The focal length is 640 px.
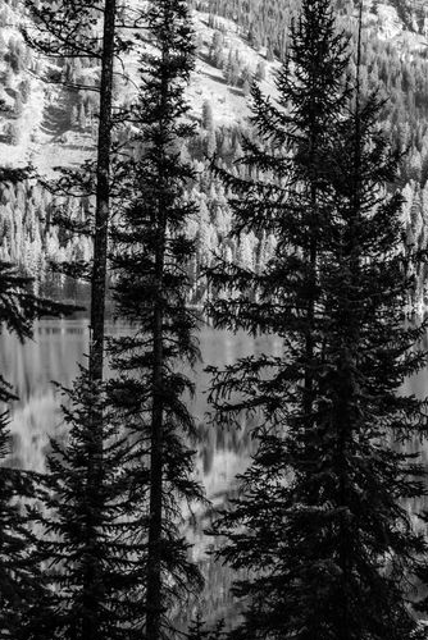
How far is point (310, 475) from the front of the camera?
29.7 ft

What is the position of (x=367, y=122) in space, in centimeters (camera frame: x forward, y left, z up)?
(1081, -267, 345)

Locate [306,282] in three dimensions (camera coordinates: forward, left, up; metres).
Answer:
(11.01, -1.63, 0.67)

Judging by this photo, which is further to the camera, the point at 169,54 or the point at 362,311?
the point at 169,54

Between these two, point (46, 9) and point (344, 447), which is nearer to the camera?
point (344, 447)

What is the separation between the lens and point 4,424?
1518 centimetres

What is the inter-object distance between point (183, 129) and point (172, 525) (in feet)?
24.7

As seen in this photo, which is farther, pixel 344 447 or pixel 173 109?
pixel 173 109

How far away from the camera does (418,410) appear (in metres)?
10.8

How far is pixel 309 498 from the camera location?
9.40 metres

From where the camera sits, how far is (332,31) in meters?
11.3

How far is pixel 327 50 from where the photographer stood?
11.4m

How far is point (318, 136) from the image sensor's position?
11371 millimetres

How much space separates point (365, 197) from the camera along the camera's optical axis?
1062 centimetres

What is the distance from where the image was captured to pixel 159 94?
12.1 m

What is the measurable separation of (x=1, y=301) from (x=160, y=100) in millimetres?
6201

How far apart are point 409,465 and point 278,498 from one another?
8.56ft

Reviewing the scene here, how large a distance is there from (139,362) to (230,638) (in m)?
4.92

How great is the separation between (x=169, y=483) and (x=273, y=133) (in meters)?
7.23

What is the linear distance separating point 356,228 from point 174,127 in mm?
4521

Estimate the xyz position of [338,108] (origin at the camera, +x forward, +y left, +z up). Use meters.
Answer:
(11.34, -2.28, 3.87)
